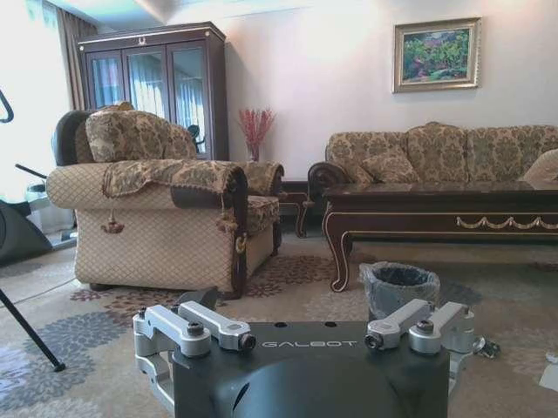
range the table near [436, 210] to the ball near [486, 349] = 2.2 ft.
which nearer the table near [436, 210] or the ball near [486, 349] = The ball.
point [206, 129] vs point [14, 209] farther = Point [206, 129].
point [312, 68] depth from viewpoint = 11.9 ft.
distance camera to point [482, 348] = 3.7 ft.
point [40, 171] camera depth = 10.8 ft.
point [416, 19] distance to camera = 11.1 ft.
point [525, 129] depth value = 10.0 ft.
